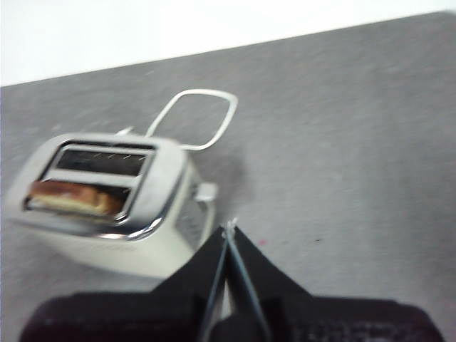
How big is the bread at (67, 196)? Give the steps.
Physical span ≈ 12.5 cm
Edges: (29, 191), (122, 204)
Apparent span = sqrt((122 - 29)^2 + (204 - 191)^2) = 94 px
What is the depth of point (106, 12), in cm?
75.4
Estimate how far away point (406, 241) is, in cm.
48.3
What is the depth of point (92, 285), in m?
0.54
